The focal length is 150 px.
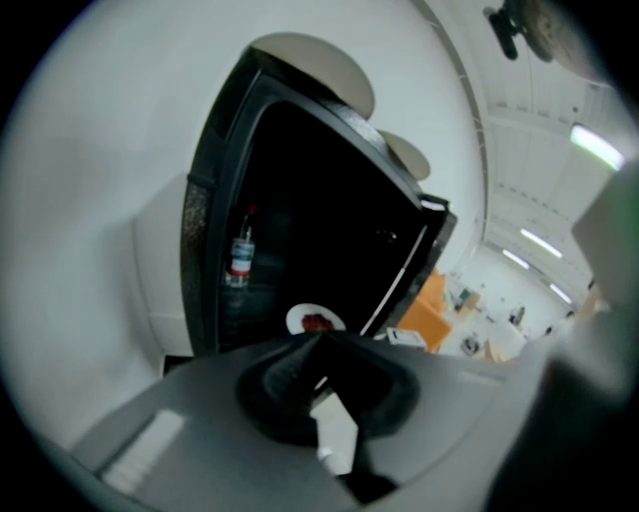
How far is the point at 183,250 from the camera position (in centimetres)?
9.3

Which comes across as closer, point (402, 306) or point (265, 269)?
point (402, 306)

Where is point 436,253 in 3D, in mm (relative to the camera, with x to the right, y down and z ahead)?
(237, -6, 265)

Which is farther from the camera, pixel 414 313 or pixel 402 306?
pixel 414 313

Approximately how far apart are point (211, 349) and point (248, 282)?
0.311m

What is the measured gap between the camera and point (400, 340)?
22.3 cm

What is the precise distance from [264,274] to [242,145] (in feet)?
1.396

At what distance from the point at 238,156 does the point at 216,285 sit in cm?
11.0

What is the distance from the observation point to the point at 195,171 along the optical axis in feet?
0.250

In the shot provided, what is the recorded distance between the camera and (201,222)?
0.093 metres

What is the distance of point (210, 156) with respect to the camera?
3.02 inches

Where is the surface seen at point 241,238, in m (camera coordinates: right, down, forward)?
(-0.207, -0.046, 0.361)

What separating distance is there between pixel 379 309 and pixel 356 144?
0.336m

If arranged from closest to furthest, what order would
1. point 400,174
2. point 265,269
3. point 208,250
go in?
point 208,250, point 400,174, point 265,269

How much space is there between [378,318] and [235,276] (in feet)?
1.253

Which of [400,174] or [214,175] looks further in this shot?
[400,174]

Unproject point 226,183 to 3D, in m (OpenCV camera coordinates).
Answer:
(-0.068, -0.052, 0.091)

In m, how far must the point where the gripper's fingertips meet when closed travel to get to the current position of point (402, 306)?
0.275

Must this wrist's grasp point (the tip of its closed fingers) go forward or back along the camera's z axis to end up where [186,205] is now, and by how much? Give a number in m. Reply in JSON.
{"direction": "back", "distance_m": 0.027}

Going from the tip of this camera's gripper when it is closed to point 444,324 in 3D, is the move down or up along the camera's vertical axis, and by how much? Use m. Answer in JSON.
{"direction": "down", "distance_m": 0.550}

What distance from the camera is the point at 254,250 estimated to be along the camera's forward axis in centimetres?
41.6

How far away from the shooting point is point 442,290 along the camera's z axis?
139.6cm

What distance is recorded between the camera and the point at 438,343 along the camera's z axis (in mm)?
1041

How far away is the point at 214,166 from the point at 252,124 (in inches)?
1.56

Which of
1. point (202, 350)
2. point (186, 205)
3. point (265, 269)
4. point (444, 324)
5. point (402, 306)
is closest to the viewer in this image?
point (186, 205)

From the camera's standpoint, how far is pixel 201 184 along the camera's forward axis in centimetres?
8.2

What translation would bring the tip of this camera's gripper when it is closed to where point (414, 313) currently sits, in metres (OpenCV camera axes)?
(0.894, 0.498, 1.155)
